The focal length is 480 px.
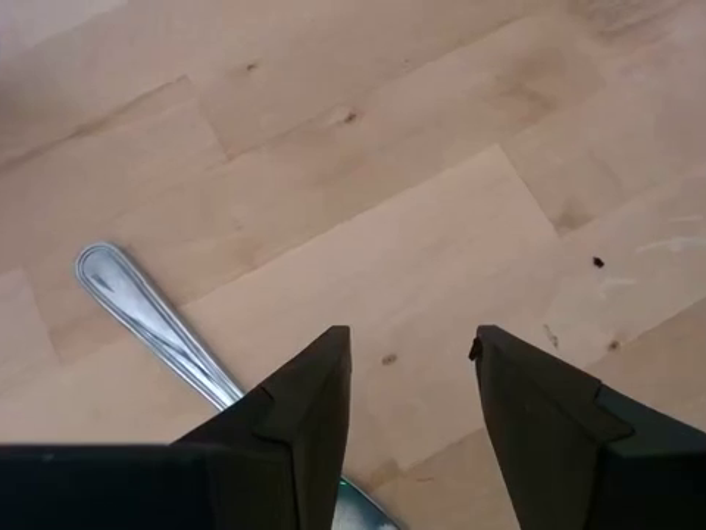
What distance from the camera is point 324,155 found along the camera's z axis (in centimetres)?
19.9

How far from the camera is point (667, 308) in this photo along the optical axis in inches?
7.02

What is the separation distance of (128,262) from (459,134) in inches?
5.67

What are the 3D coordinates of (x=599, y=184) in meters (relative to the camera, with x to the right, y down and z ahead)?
(0.100, -0.033, 0.191)

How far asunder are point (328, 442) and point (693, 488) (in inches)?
2.06

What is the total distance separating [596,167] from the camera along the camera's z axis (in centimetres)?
19.3

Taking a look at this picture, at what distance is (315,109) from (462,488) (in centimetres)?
16.0

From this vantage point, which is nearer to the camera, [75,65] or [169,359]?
[169,359]

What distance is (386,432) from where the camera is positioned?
0.174m

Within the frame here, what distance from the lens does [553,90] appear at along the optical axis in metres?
0.201

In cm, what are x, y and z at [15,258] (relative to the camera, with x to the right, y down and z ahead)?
(-13.7, -0.3, 19.6)

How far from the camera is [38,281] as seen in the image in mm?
193

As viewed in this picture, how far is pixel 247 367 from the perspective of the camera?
181mm

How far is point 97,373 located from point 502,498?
0.157 meters

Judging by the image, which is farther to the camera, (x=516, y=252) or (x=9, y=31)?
(x=9, y=31)

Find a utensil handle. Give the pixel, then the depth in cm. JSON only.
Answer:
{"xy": [156, 324], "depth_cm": 18.5}

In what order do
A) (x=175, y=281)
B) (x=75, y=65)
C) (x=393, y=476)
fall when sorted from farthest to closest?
(x=75, y=65) > (x=175, y=281) > (x=393, y=476)

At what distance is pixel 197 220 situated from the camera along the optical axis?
196mm
